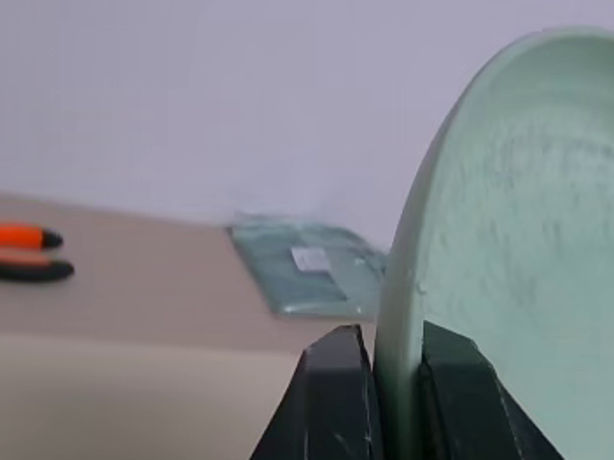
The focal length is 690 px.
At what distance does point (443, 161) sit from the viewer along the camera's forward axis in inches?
3.95

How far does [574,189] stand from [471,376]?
0.100 meters

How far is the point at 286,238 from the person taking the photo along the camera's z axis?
2.142ft

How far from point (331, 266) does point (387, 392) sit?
1.796 feet

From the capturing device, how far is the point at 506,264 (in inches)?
5.39

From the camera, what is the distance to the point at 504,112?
0.474 ft

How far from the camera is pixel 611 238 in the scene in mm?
165

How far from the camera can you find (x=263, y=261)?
61.4 centimetres

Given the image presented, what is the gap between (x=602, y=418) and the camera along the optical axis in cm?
14.0

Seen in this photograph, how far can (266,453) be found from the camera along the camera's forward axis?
66mm

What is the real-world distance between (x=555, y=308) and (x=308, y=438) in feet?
0.306

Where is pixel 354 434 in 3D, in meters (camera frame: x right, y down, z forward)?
(0.005, 0.020, 0.067)

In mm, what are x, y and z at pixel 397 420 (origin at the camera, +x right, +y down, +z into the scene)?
(10, 21, 76)

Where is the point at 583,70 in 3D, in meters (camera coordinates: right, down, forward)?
(0.064, -0.037, 0.162)

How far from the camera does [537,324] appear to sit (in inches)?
5.46

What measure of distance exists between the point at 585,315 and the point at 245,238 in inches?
20.10
